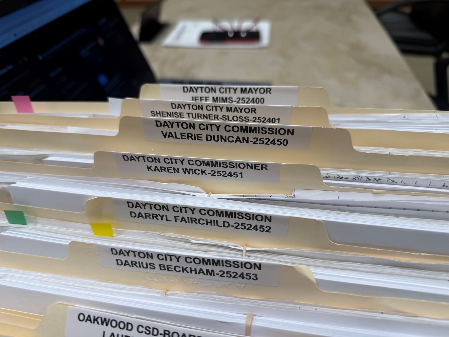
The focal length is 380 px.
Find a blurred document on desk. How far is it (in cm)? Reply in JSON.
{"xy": [199, 27], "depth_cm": 92.3}
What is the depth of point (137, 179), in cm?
31.8
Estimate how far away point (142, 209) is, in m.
0.302
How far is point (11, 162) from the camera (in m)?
0.325
